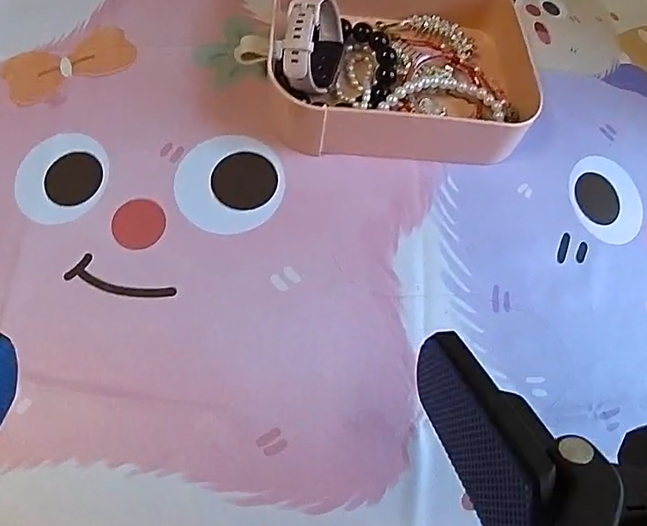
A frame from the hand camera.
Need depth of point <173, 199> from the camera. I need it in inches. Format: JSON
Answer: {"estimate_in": 12.4}
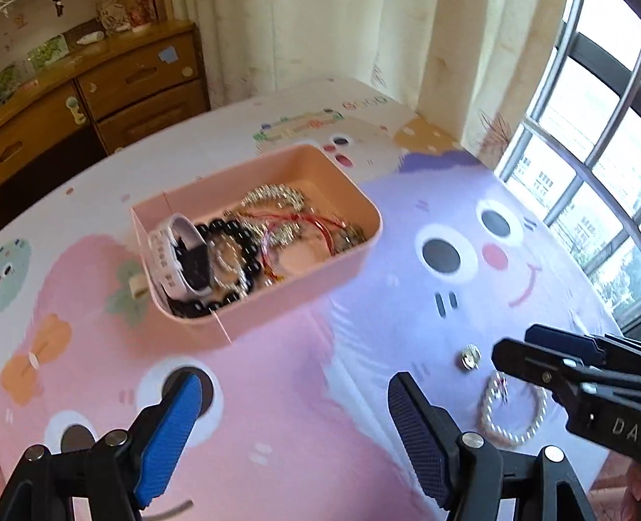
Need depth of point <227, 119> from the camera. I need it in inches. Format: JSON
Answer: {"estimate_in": 15.4}
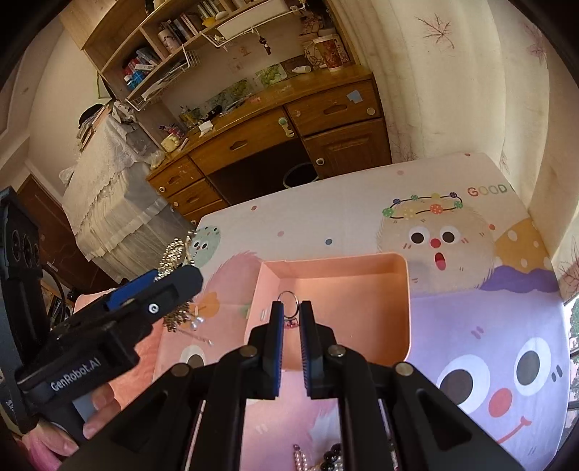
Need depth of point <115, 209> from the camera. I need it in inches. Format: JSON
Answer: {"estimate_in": 41.3}
